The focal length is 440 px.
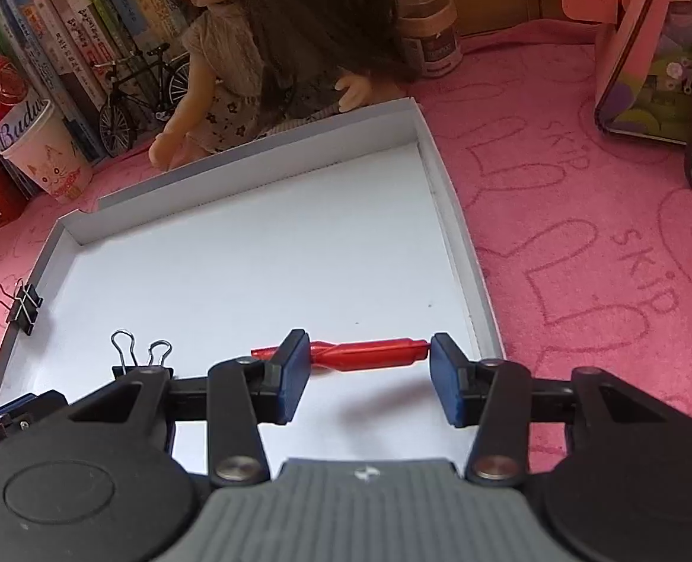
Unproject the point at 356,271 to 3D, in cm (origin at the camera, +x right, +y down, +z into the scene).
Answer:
(0.6, -0.5, 22.9)

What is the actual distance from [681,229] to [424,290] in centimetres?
14.1

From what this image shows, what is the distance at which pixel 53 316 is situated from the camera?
28.6 cm

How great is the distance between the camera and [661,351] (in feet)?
0.501

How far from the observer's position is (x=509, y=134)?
26.1 centimetres

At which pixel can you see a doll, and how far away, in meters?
(256, 12), 0.243 meters

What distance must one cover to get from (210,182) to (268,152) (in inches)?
1.92

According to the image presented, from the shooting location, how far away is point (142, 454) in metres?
0.059

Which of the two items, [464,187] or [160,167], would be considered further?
[160,167]

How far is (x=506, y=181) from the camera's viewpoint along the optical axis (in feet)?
0.781

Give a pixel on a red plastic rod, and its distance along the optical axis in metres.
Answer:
(375, 351), 0.168 metres

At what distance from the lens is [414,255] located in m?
0.224

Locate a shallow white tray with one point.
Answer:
(446, 193)

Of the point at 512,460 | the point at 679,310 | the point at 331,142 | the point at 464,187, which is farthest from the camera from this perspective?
the point at 331,142

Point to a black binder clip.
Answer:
(119, 372)

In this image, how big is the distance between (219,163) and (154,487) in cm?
26.2

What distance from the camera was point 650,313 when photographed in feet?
0.539

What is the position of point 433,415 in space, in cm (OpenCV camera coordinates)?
(3.5, 5.6, 17.3)

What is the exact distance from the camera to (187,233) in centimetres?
29.3

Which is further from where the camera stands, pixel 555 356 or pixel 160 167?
pixel 160 167

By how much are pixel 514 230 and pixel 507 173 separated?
0.148 feet
